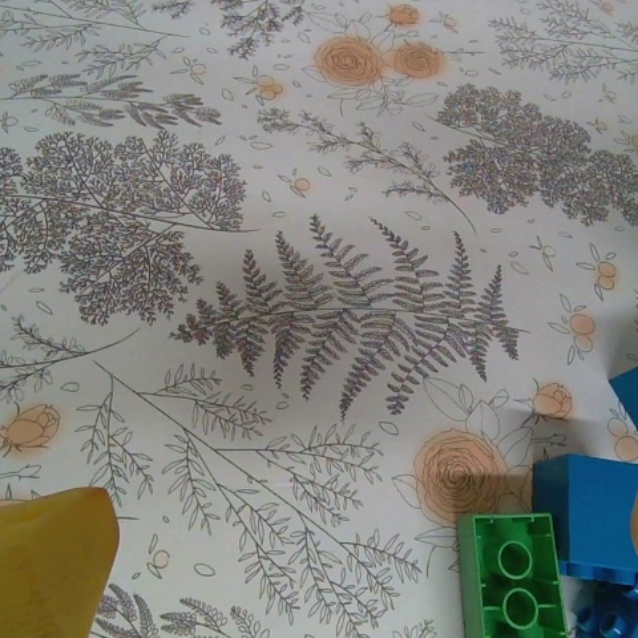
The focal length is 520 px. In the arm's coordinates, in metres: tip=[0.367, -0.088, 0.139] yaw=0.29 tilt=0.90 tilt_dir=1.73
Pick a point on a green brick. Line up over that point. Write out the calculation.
Green brick: pixel (512, 585)
Where the gripper would land: (324, 538)
Gap right in the image ≈ 0.068 m
Gap up in the image ≈ -0.018 m
Image right, in the arm's axes = (cos(yaw), sin(yaw)) = (cos(0.29), sin(0.29)) = (0.958, 0.286)
Image up, in the arm's axes = (-sin(yaw), cos(yaw)) = (-0.286, 0.958)
Move = gap right × image right + gap up × image up = 0.068 × (0.958, 0.286) + (-0.018) × (-0.286, 0.958) = (0.070, 0.002) m
Goal = tip + move = (0.367, -0.088) + (0.070, 0.002) = (0.437, -0.086) m
Length of the move = √(0.070² + 0.002²) = 0.070 m
Already lined up (within 0.02 m)? 0.070 ≥ 0.02, so no
